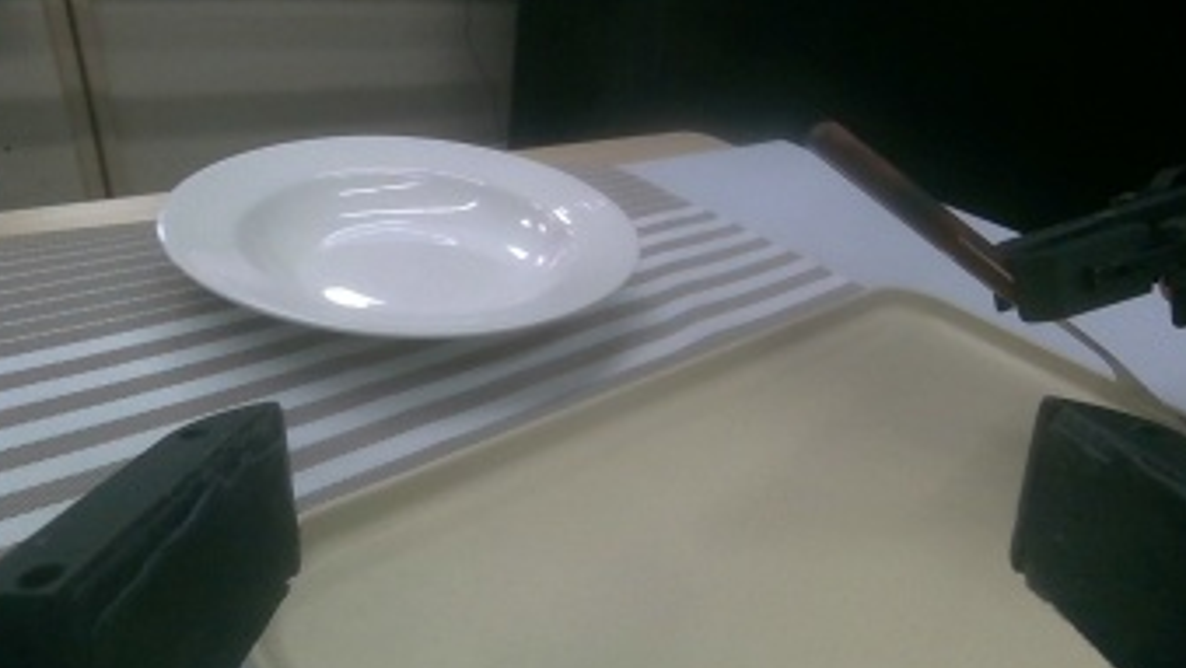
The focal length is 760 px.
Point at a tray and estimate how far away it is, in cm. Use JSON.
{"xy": [683, 599], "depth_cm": 22.9}
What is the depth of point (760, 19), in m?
1.096
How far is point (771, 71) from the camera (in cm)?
109.8
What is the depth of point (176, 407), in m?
0.270
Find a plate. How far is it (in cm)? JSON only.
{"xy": [400, 236], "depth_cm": 39.4}
